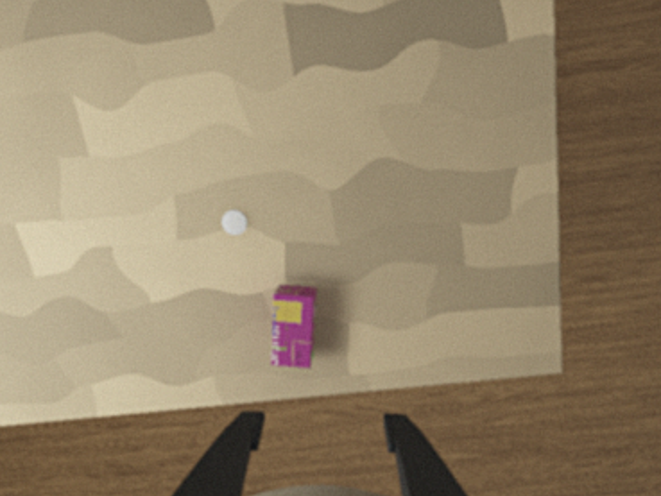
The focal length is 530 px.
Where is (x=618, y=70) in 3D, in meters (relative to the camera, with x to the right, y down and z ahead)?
(0.552, -0.336, 1.028)

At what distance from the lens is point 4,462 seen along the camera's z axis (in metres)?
1.33

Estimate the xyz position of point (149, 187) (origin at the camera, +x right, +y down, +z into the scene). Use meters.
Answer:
(-0.151, -0.050, 0.452)

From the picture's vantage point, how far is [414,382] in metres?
0.48

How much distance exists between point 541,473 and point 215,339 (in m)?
1.07

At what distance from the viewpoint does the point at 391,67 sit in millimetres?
418

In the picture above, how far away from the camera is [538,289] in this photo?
44.9cm

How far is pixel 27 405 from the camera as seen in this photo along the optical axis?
20.04 inches

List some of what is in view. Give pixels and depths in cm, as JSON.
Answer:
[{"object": "box", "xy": [294, 326], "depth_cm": 44.2}, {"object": "coin", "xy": [235, 222], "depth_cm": 45.2}]

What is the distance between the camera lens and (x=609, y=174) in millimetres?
1071

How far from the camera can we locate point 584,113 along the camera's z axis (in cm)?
104.9

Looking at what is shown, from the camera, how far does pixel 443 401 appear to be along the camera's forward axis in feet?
3.97
